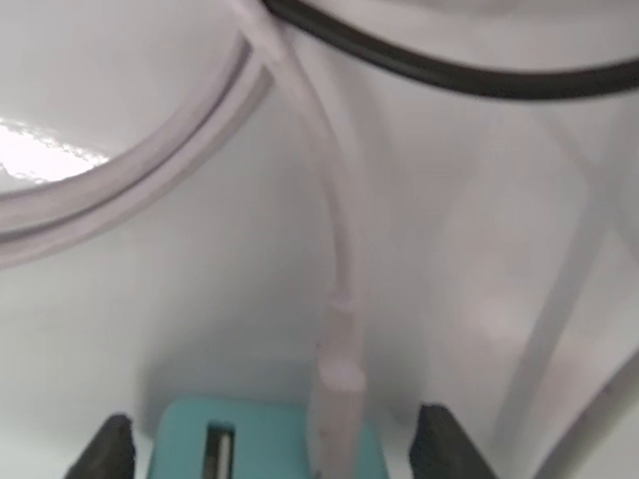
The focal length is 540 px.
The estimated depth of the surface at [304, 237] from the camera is 9.2 centimeters.
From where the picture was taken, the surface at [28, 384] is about 9.9 centimeters away.
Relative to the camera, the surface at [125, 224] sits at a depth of 8.7 centimeters.
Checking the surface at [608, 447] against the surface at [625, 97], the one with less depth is the surface at [625, 97].
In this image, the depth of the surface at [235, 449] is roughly 8.8 centimeters.
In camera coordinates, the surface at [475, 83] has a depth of 8.0 centimeters.
